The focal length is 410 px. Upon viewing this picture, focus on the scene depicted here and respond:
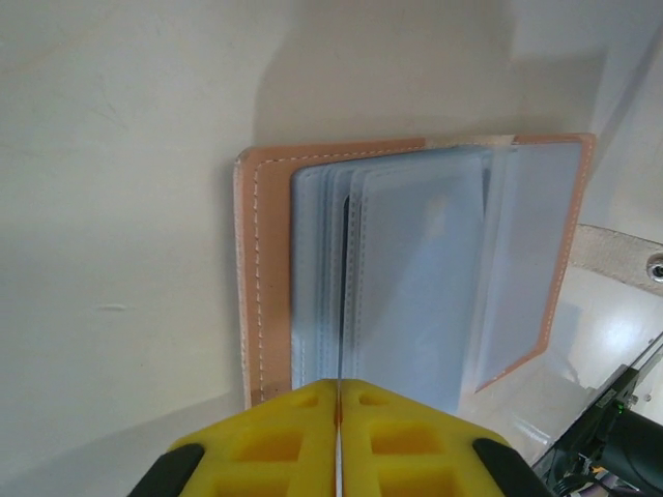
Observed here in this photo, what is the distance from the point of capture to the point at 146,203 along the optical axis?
7.3cm

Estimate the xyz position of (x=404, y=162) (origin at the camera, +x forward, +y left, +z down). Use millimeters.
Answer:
(96, -17, -20)

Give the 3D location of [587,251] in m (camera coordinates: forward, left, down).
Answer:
(0.185, -0.117, 0.001)

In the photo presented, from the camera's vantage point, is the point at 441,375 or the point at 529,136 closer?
the point at 441,375

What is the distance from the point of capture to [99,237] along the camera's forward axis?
0.228ft

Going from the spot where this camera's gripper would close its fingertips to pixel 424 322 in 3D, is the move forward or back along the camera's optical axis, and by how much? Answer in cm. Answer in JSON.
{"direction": "forward", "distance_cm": 2.2}

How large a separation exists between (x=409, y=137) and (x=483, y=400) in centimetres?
15.0

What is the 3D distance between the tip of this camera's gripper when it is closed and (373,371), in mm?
17

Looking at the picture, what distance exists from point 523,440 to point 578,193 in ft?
0.591

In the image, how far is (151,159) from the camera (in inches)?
2.81

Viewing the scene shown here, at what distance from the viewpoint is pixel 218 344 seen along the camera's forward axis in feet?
0.299

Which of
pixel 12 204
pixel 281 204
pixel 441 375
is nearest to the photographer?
pixel 12 204

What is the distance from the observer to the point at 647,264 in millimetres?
165

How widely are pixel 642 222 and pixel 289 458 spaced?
1.125 feet

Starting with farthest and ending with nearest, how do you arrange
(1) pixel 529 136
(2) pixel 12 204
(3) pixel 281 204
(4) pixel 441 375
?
(1) pixel 529 136 → (4) pixel 441 375 → (3) pixel 281 204 → (2) pixel 12 204

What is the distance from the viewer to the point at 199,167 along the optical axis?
0.077 m

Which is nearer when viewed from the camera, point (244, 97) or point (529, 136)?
point (244, 97)

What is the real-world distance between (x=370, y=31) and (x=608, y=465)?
44.9 centimetres

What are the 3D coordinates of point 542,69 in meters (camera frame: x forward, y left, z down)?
(0.148, -0.077, -0.065)

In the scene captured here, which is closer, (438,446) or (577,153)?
(438,446)

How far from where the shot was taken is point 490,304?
14.9cm

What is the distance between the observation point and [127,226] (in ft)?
0.236

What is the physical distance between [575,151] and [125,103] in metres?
0.159

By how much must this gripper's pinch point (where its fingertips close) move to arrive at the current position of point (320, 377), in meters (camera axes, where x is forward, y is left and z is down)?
(0.007, 0.004, -0.003)

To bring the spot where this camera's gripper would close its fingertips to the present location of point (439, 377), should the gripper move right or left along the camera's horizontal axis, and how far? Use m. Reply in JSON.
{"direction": "right", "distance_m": 0.033}

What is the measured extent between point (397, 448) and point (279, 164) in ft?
0.191

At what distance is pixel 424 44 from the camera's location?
106 mm
